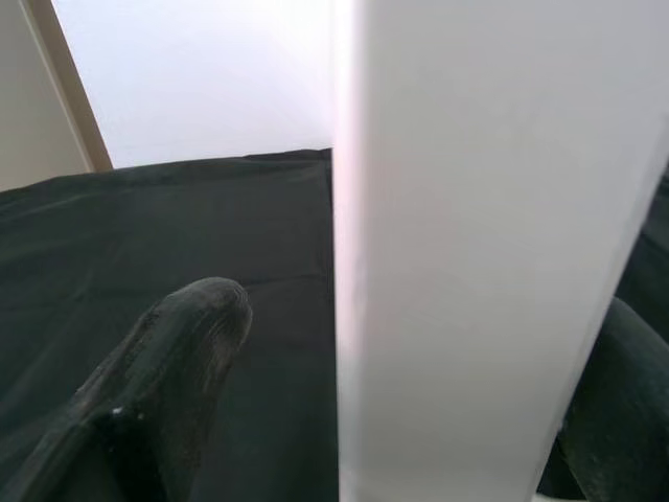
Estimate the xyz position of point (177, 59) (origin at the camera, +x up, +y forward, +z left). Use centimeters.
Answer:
(23.6, 53.2, 19.7)

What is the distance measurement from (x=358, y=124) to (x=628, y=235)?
3.9cm

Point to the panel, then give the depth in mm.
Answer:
(470,261), 60 mm

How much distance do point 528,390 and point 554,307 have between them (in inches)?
0.63

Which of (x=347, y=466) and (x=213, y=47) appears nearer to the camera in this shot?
(x=347, y=466)

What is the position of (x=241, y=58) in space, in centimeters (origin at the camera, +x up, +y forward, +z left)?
(23.9, 53.7, 11.6)

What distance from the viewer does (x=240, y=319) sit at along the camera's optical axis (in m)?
0.090

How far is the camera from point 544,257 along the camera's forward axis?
58mm

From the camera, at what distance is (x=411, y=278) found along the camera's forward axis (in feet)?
0.200

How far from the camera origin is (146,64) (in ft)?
1.744

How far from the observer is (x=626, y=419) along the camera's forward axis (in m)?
0.063

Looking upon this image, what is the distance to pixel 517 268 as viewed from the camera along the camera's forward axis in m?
0.059

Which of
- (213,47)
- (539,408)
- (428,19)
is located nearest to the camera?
(428,19)

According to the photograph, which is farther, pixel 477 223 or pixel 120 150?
pixel 120 150

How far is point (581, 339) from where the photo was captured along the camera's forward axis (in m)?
0.064

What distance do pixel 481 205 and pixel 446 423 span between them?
0.129 ft

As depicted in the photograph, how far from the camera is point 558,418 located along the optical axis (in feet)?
0.234
